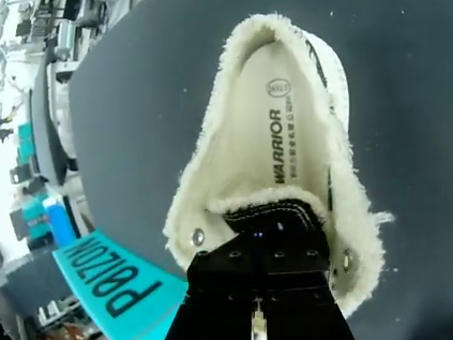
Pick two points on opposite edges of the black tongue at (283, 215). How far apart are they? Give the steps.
Actual size ≈ 4.7 cm
Opposite edges: (223, 217), (316, 215)
Size in pixels = sqrt((316 - 223)^2 + (217 - 215)^2) = 93 px
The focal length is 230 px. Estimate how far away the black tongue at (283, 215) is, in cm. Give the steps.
Distance from the camera = focal length * actual size / size in pixels = 230 * 4.7 / 93 = 11.6 cm
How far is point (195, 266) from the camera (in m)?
0.079
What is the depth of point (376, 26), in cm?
12.1
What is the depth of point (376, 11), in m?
0.118
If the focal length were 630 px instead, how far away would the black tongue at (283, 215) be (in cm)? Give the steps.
Distance from the camera = focal length * actual size / size in pixels = 630 * 4.7 / 93 = 31.8 cm
